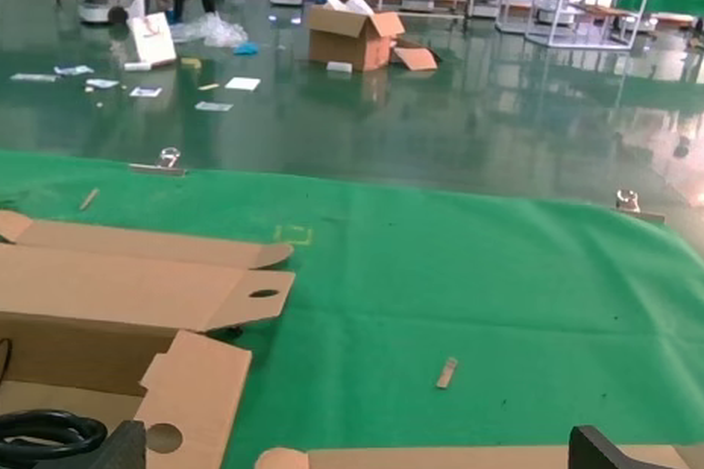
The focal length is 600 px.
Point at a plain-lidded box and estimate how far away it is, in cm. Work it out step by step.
Pixel: (357, 40)
Opposite edges: (309, 36), (390, 43)
Apparent span = √((390 − 309)² + (43 − 36)²) = 81 px
Actual span ≈ 55.7 cm
Depth = focal length × actual span ÷ apparent span = 600 × 55.7 ÷ 81 = 412.6 cm
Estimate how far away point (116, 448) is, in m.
0.134
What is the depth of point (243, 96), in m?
3.426
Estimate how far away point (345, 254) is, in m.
0.598
